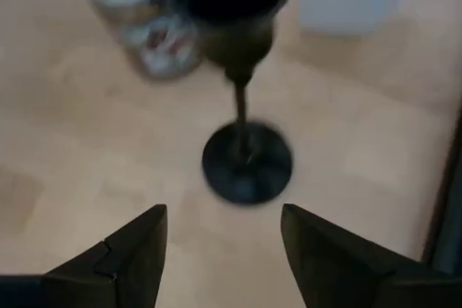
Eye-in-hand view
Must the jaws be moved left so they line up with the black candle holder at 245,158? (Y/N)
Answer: N
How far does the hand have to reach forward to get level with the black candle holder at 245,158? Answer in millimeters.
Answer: 114 millimeters
